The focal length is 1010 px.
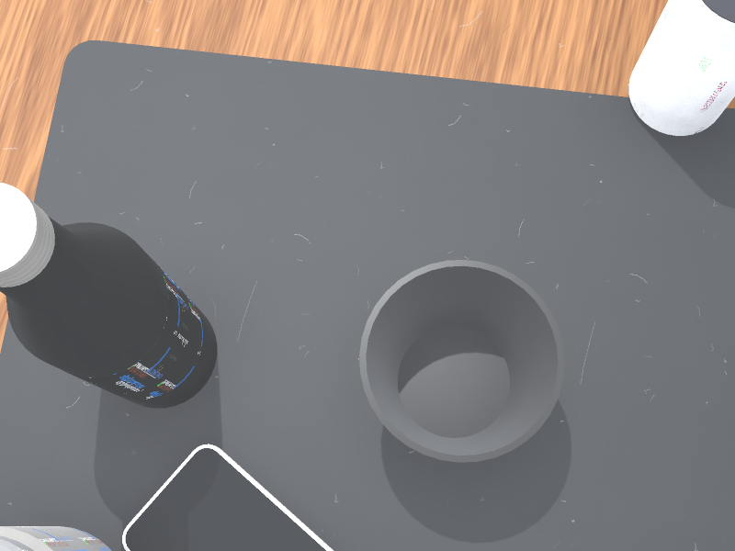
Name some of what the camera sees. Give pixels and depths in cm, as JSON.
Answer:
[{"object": "bottle", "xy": [100, 307], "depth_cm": 37.5}, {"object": "cup", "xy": [461, 361], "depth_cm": 52.8}]

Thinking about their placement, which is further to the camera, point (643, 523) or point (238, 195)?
point (238, 195)

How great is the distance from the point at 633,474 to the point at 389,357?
139mm

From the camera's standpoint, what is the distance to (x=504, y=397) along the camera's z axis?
52.3 centimetres

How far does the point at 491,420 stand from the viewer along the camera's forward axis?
52.0cm

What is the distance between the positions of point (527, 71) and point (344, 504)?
0.259 m

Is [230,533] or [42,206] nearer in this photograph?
[230,533]

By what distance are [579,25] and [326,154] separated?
0.162 m

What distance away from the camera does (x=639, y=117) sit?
55.5 centimetres

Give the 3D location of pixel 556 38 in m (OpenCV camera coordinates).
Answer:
(0.107, -0.135, 0.575)

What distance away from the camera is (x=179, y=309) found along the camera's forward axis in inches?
17.61

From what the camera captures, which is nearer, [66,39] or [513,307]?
[513,307]

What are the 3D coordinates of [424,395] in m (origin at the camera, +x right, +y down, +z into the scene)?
(0.029, 0.062, 0.524)

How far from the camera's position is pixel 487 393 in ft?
1.717

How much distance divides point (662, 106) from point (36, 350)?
334 mm

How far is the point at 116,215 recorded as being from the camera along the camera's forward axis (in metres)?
0.558

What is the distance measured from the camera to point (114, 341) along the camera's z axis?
0.391m

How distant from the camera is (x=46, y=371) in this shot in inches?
21.19
